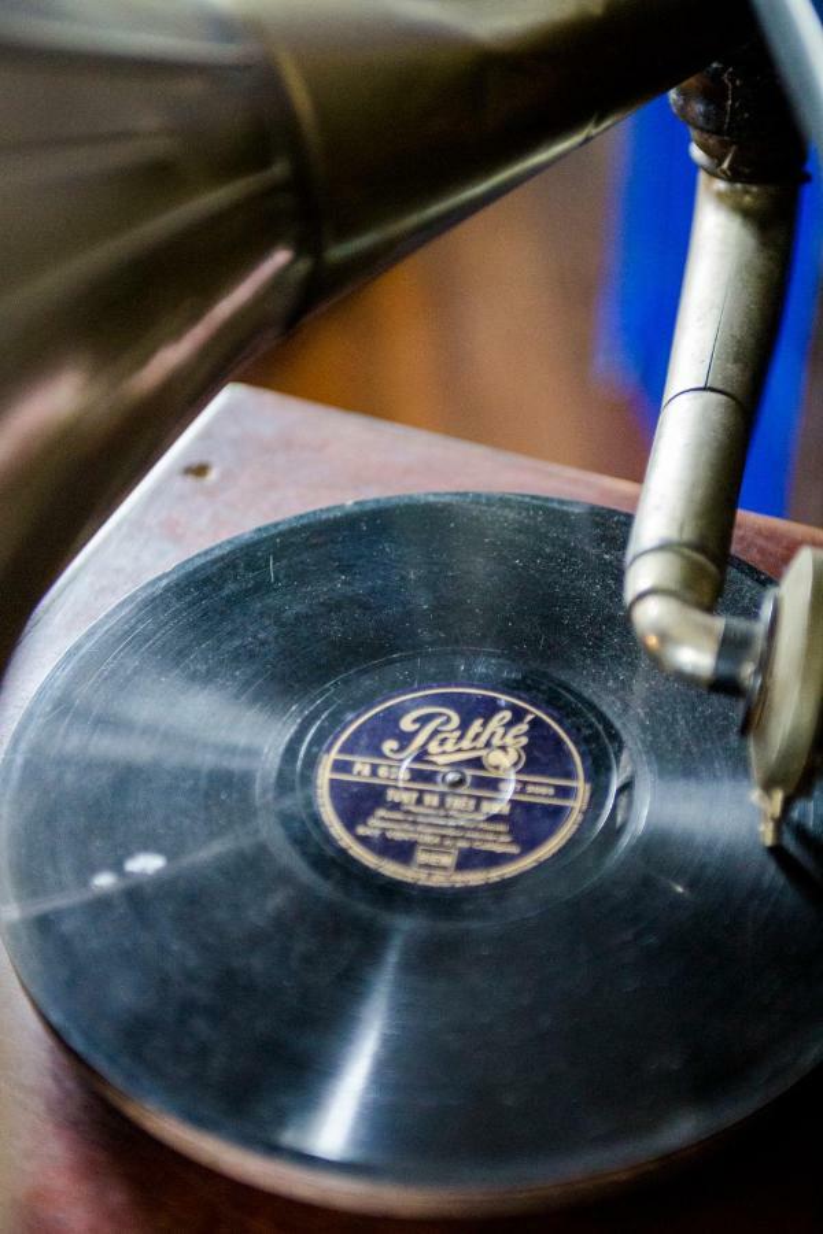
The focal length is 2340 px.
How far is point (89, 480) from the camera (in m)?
0.484
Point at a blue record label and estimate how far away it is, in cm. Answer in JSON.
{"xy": [451, 787], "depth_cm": 69.3}
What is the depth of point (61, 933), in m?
0.650
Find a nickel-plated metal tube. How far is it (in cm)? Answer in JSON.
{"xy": [708, 431], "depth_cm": 68.3}
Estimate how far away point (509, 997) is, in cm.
62.6
